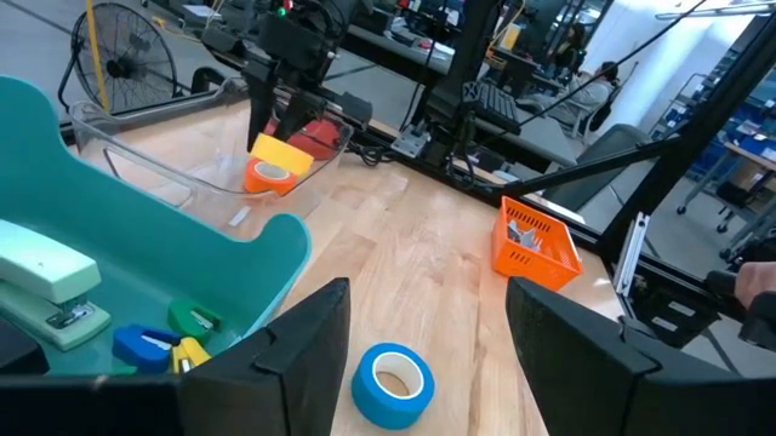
If the end effector travels 15cm straight along where it's pointed, does it stop short of the orange basket seen at (551, 265)?
A) Yes B) No
Answer: A
Is the orange basket seen at (551, 265) positioned to the left or right of the gripper in this frame?
A) right B) left
Answer: A
how far ahead of the gripper tips is the pale green stapler along its axis
A) 10.6cm B) 22.7cm
Answer: A
How far left or right of the fingertips is the pale green stapler?
A) right 21.1cm B) left 21.1cm
Answer: B
